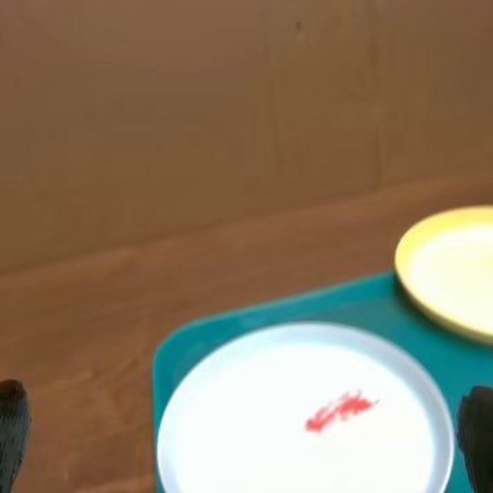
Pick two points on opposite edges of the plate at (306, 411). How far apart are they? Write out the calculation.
Actual size: about 18.7 cm
Opposite edges: (167, 407), (447, 407)
Size in the image = 447 - 167 = 280 px
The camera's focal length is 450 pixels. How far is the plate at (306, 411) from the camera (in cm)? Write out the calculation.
Distance from the camera = focal length * actual size / size in the image = 450 * 18.7 / 280 = 30.1 cm
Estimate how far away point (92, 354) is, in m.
0.42
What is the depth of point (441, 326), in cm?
37.1
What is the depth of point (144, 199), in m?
0.61
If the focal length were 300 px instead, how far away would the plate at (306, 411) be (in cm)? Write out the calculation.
Distance from the camera = focal length * actual size / size in the image = 300 * 18.7 / 280 = 20.0 cm
